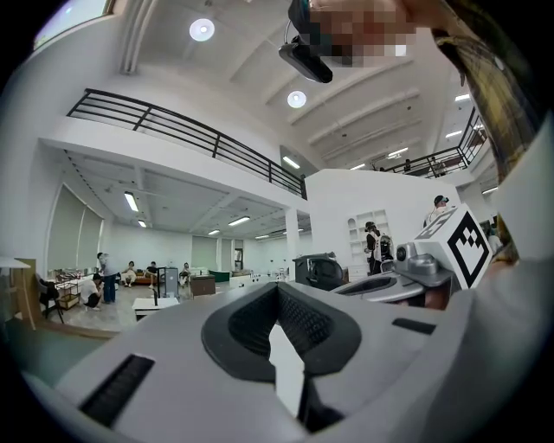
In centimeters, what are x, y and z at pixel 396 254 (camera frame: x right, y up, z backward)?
(267.8, -77.3, -225.2)

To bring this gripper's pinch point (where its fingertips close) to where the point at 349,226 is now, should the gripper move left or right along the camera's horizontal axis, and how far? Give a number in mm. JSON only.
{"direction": "right", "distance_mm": 1897}

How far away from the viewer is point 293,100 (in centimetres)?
294.4

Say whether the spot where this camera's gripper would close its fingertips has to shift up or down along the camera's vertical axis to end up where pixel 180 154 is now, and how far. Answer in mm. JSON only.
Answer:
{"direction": "up", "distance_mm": 1121}

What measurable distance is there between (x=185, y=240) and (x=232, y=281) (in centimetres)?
345.4

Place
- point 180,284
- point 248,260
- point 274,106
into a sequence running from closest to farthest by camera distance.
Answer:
point 274,106, point 180,284, point 248,260

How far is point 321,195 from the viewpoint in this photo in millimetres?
3935

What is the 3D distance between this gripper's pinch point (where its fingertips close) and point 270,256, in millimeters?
7379

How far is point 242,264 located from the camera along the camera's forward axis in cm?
726.1

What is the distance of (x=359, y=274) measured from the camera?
2.409m

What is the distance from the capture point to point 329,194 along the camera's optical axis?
3.738m

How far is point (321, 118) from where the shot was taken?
4.464 meters

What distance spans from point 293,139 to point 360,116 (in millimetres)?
2980

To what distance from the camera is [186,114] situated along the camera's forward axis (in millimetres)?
2045

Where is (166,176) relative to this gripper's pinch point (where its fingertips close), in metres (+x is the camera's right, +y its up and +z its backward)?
(-2.156, 0.926, -1.949)

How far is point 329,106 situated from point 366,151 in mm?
3613

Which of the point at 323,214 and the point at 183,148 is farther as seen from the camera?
the point at 323,214

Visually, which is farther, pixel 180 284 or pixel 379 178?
pixel 180 284

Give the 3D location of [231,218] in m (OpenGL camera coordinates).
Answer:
(-1.667, 0.067, -4.776)

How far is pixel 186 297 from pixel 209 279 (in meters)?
1.084

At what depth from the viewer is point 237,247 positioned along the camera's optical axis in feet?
23.815

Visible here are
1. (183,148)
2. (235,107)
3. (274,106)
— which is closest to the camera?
(183,148)

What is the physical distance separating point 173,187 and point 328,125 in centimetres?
614.2

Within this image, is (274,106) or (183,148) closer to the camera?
(183,148)

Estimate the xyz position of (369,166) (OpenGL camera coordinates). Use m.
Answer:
(5.641, 3.253, -6.582)

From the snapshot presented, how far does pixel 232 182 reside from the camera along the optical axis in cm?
237.7

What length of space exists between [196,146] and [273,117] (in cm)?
350.5
